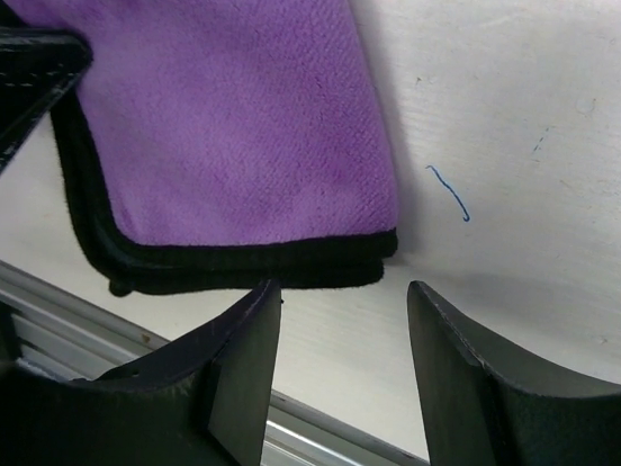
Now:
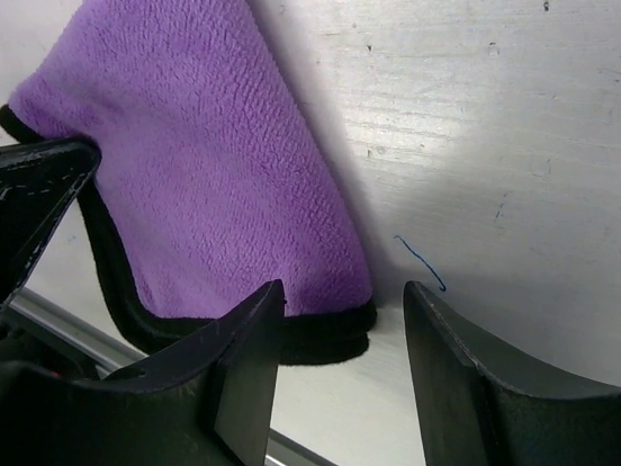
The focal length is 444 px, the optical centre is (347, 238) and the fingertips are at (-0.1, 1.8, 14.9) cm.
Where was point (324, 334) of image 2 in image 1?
[353, 255]
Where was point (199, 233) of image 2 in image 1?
[215, 149]
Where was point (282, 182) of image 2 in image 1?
[335, 97]
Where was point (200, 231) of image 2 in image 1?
[217, 147]
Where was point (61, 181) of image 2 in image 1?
[46, 77]
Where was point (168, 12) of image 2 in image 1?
out of view
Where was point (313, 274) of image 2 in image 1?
[343, 197]
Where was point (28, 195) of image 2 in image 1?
[6, 86]
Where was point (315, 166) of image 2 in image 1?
[367, 85]
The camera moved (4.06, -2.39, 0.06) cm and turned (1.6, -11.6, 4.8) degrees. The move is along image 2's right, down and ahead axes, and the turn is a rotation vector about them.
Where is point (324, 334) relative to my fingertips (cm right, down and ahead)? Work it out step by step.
Same point in image 1: (353, 255)
Lens distortion: small
Without the rotation = (353, 255) rotated by (-1.6, 11.6, -4.8) degrees = (446, 264)
Shift in x = 446 - 324 = 122 px
Pixels from centre = 446 - 347 = 99 px
Depth = (focal length · move right - pixels from centre · move ahead) / shift = (444 · 4.06 - 99 · 0.06) / 122 = (1802.64 - 5.94) / 122 = 1796.7 / 122 = 14.7 cm
Right of the camera = (x - centre x) · depth / focal length = (324 - 347) · 14.7 / 444 = -0.8 cm
Down from the camera = (y - centre y) · depth / focal length = (334 - 238) · 14.7 / 444 = 3.2 cm
From the fingertips = (right, down, depth) - fingertips = (-0.8, 3.2, 14.7) - (-0.1, 1.8, 14.9) = (-0.7, 1.4, -0.2) cm
Between the fingers? yes
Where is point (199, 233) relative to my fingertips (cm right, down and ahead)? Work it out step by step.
Same point in image 1: (215, 149)
Lens distortion: small
Without the rotation = (215, 149) rotated by (-1.6, 11.6, -4.8) degrees = (303, 172)
Shift in x = 303 - 199 = 104 px
Pixels from centre = 303 - 347 = -44 px
Depth = (focal length · move right - pixels from centre · move ahead) / shift = (444 · 4.06 - (-44) · 0.06) / 104 = (1802.64 - (-2.64)) / 104 = 1805.28 / 104 = 17.4 cm
Right of the camera = (x - centre x) · depth / focal length = (199 - 347) · 17.4 / 444 = -5.8 cm
Down from the camera = (y - centre y) · depth / focal length = (233 - 238) · 17.4 / 444 = -0.2 cm
From the fingertips = (right, down, depth) - fingertips = (-5.8, -0.2, 17.4) - (-0.1, 1.8, 14.9) = (-5.7, -2.0, 2.5) cm
Between the fingers? no
